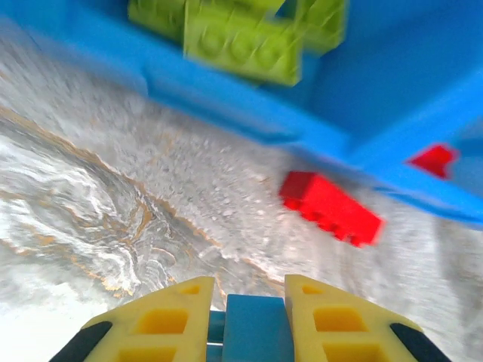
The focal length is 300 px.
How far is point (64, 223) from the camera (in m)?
0.15
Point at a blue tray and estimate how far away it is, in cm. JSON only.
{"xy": [398, 90], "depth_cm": 12.7}
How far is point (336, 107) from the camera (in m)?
0.16
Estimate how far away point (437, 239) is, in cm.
26.0
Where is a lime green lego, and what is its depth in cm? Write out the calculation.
Location: (259, 49)
Opposite edges: (184, 30), (299, 58)
Span in pixels = √((299 − 184)² + (58 − 30)²) = 118 px
Actual span ≈ 6.3 cm
Depth = focal length × actual span / span in pixels = 300 × 6.3 / 118 = 16.0 cm
